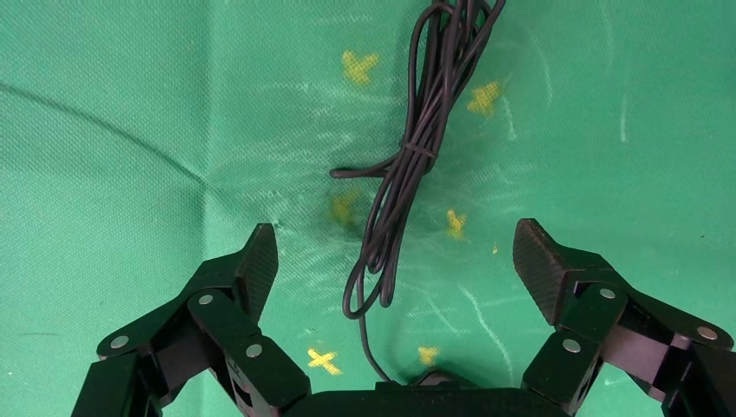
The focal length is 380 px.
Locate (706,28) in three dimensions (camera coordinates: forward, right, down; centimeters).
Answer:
(16.3, 14.5, -8.0)

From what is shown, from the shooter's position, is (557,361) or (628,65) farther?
(628,65)

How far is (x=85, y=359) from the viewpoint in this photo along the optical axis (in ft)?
0.59

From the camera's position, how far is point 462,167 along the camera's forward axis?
17.1cm

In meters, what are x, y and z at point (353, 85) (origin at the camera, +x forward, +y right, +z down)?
(0.153, -0.007, -0.051)

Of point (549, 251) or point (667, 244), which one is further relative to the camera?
point (667, 244)

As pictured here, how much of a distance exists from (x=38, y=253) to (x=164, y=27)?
11.0 centimetres

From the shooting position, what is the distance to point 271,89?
5.90 inches

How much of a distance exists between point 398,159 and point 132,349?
0.11m

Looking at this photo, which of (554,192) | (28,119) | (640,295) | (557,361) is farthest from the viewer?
(554,192)

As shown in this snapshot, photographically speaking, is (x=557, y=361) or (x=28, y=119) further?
(x=28, y=119)

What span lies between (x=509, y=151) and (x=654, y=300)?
0.290 ft

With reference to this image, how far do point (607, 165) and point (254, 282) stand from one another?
0.549 feet

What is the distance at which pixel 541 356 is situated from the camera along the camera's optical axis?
0.08 metres

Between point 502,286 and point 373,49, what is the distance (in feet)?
0.43

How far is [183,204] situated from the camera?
0.16 m

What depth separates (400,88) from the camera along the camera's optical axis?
0.16 m

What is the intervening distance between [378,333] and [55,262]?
0.15m

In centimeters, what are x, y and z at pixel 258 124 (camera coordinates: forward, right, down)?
(15.4, -4.6, -3.6)

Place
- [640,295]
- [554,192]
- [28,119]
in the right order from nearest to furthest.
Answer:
1. [640,295]
2. [28,119]
3. [554,192]

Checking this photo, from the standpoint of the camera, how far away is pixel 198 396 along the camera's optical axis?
19.6 centimetres

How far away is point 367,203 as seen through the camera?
0.17 m

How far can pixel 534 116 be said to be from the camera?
167 mm
